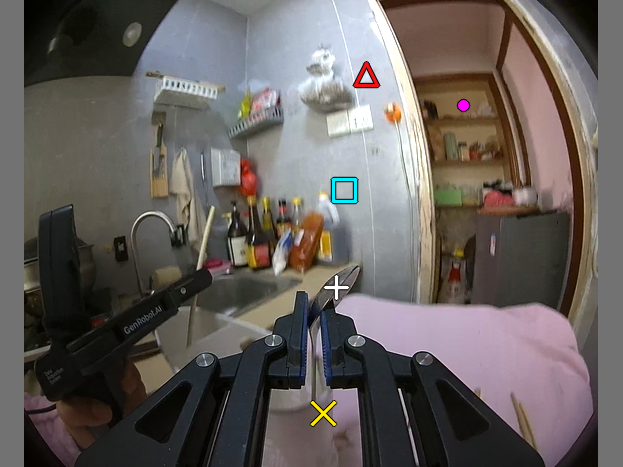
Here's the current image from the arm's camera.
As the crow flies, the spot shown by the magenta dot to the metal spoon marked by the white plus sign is two hundred twenty-two centimetres.
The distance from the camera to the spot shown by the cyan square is seventy-six centimetres.
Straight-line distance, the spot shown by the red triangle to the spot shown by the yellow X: eighty-nine centimetres.
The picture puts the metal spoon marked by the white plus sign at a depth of twelve centimetres.
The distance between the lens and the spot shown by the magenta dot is one hundred thirty-four centimetres.
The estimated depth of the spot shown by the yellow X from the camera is nine centimetres.
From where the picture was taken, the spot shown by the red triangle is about sixty-two centimetres away.
